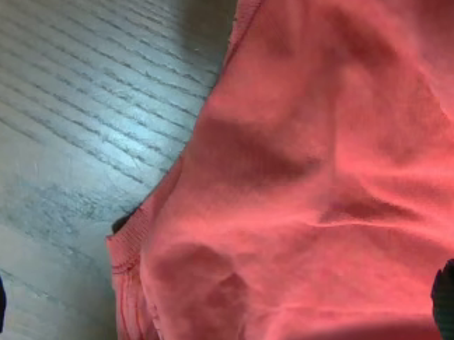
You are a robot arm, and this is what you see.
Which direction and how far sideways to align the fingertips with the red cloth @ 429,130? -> right by 77 mm
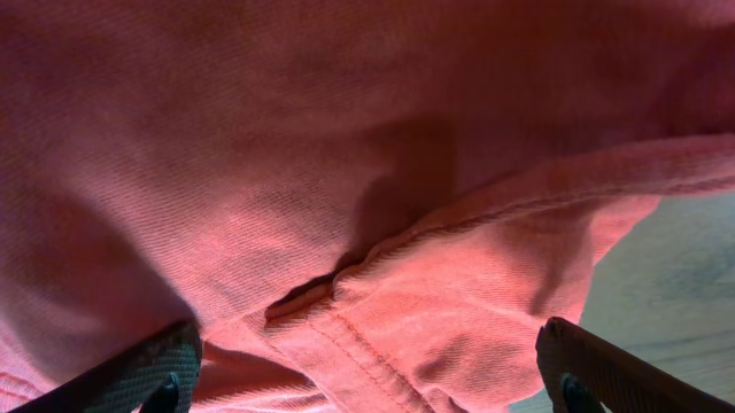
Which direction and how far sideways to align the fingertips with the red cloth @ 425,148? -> right by 13 mm
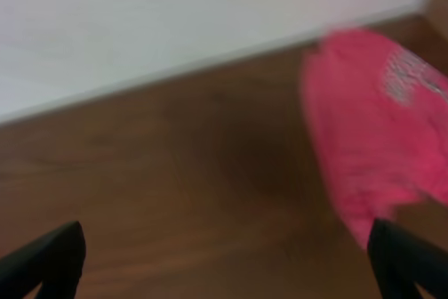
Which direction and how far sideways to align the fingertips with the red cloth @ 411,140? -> right by 280 mm
